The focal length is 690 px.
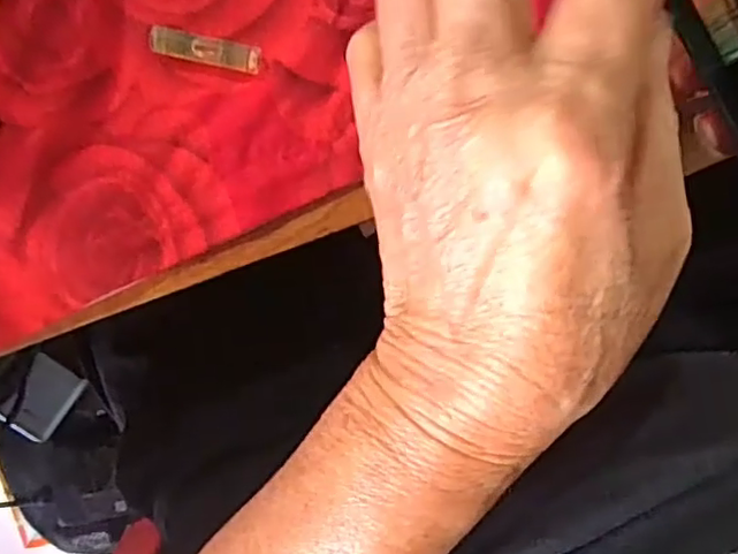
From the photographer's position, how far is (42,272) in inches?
10.74

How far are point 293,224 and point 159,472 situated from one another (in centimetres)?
16.6

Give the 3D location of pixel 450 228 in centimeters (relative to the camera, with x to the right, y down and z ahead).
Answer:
(2.0, -1.1, 17.1)

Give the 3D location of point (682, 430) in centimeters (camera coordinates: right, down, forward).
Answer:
(10.1, 5.0, 21.9)

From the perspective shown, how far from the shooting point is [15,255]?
27.2 cm

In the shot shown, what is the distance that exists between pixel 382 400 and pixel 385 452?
0.046 ft

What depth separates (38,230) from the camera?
274 mm

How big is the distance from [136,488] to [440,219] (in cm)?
26.2

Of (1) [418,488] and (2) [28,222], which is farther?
(2) [28,222]

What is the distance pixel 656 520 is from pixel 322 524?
100 millimetres

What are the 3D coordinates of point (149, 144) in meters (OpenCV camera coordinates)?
(-0.085, -0.050, 0.275)

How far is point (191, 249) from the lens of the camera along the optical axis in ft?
0.906

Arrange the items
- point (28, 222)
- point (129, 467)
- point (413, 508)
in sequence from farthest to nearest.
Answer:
point (129, 467) → point (28, 222) → point (413, 508)

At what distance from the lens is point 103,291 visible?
274 mm

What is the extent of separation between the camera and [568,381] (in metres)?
0.170

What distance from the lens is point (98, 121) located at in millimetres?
276

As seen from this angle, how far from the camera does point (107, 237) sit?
0.901 feet

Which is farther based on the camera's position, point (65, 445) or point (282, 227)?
point (65, 445)

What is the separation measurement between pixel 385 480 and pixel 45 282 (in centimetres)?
16.8

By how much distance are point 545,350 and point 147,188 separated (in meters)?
0.177

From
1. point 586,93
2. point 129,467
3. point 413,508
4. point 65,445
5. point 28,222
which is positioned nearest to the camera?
point 586,93

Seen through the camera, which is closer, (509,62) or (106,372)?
(509,62)

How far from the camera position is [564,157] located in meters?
0.152
